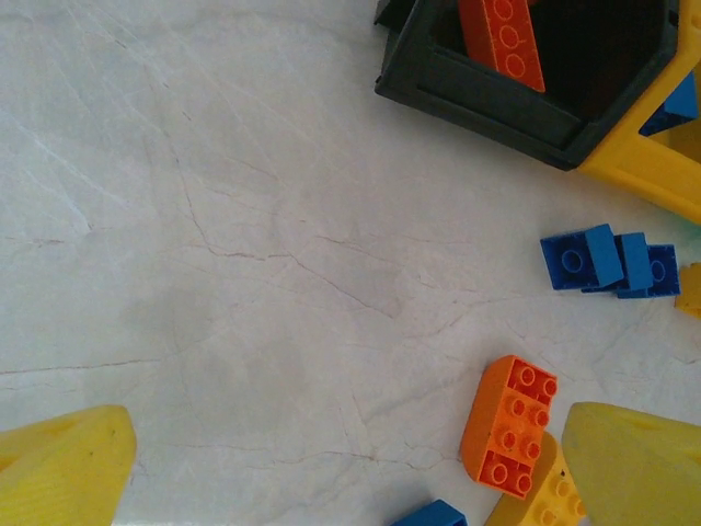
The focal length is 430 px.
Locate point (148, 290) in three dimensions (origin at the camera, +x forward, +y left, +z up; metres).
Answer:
(0.176, 0.080, -0.011)

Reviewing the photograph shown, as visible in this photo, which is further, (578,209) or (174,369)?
(578,209)

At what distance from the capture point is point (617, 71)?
20.9cm

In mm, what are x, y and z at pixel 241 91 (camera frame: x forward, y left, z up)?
(198, 48, 80)

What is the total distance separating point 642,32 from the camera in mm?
201

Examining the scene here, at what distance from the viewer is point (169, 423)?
0.173 meters

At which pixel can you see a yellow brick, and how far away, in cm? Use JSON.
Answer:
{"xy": [542, 504], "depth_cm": 21.2}

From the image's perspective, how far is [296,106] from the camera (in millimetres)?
207

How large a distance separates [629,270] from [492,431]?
4.67 inches

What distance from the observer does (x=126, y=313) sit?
0.172 m

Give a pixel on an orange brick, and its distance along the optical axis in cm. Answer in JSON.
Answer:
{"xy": [509, 421], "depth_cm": 21.0}

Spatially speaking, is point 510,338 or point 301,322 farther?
point 510,338

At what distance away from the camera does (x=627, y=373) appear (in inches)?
10.61

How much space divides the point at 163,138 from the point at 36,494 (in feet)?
0.496

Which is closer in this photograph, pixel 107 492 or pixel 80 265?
pixel 107 492

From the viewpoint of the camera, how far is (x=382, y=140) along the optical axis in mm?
223

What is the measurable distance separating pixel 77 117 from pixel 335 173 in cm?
11.2

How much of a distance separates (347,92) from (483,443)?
18.6 centimetres

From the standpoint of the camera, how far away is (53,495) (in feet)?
0.228
